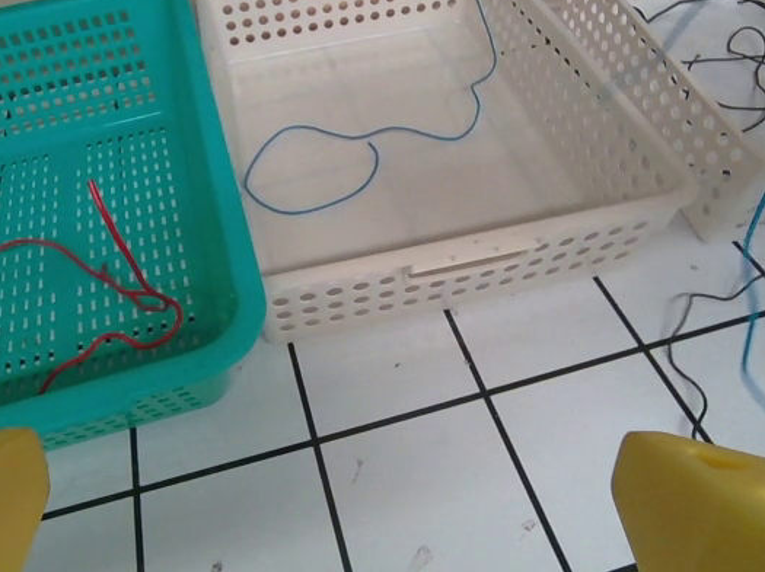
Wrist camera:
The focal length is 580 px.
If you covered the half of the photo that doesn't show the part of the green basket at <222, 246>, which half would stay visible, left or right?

Left.

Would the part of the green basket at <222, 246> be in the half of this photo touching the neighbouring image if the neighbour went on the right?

No.

